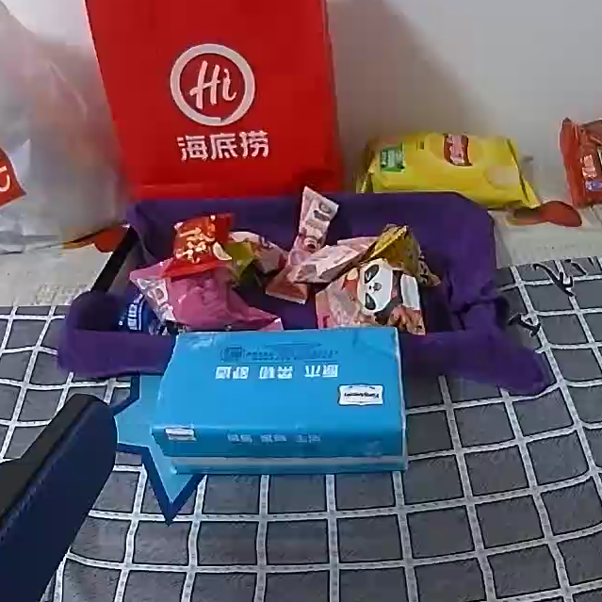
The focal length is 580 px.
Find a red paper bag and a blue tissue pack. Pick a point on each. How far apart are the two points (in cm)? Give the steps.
Red paper bag: at (217, 74), depth ≈ 52.7 cm
Blue tissue pack: at (283, 399), depth ≈ 33.7 cm
Difference in the image plane ≈ 26.8 cm
Depth difference = 52.7 - 33.7 = 19.0 cm
Distance = sqrt(difference in the image plane^2 + depth difference^2) = sqrt(26.8^2 + 19.0^2) = 32.9 cm
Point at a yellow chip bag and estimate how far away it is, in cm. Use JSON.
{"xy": [447, 169], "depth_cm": 60.6}
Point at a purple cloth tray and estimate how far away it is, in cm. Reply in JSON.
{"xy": [471, 253], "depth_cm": 49.2}
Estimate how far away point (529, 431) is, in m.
0.371
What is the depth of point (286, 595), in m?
0.278
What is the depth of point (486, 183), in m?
0.600
